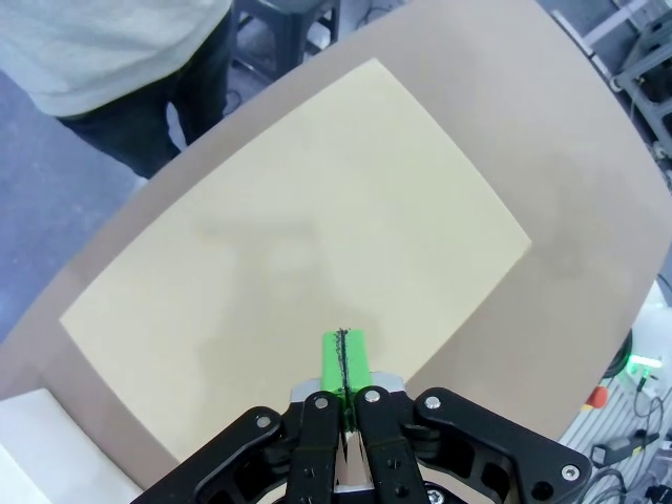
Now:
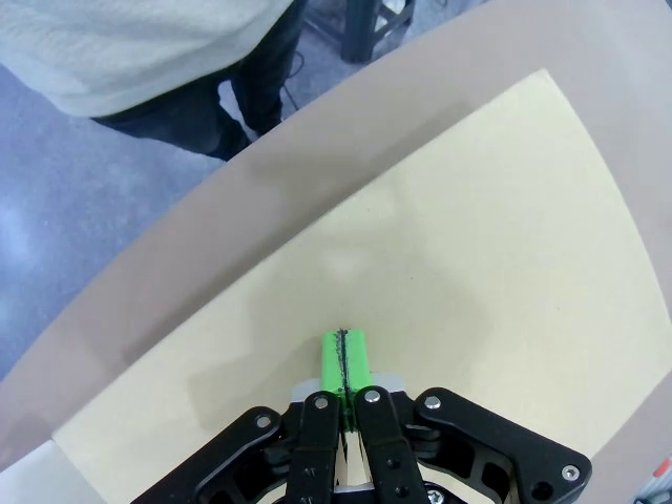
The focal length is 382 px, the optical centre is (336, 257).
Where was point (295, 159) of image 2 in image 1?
[229, 146]
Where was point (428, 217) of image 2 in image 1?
[299, 146]
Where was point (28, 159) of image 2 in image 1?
out of view
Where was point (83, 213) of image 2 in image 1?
[50, 251]
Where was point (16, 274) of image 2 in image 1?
out of view
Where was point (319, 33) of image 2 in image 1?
[254, 73]
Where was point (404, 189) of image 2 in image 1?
[283, 132]
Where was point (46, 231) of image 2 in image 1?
[16, 270]
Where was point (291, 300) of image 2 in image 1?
[222, 196]
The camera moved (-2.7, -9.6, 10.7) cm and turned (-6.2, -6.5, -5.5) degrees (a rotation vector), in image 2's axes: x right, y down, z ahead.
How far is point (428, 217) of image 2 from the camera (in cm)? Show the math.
Match in image 1: (299, 146)
Lens distortion: small
Without the rotation = (299, 146) rotated by (6.2, 6.5, 5.5) degrees = (355, 99)
Disparity in y = 99 - 217 = -118 px
Pixels from centre = 99 - 257 = -158 px
Depth = (focal length * move down - pixels from centre * move ahead) / disparity = (382 * (-9.6) - (-158) * 10.7) / (-118) = (-3667.2 - (-1690.6)) / (-118) = -1976.6 / (-118) = 16.8 cm
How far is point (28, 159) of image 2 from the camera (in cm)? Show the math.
Match in image 1: out of view, so can't triangulate
Depth ~ 114.2 cm
